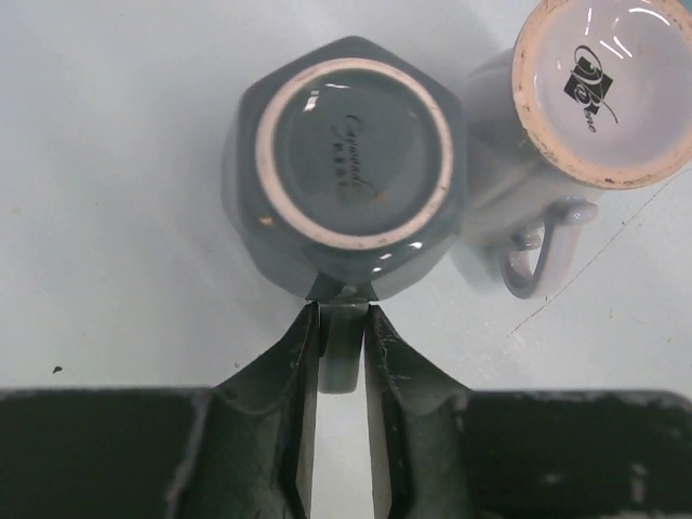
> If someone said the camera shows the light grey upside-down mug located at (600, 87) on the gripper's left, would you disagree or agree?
Disagree.
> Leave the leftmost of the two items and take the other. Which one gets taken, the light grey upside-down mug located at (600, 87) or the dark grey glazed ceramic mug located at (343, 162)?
The light grey upside-down mug.
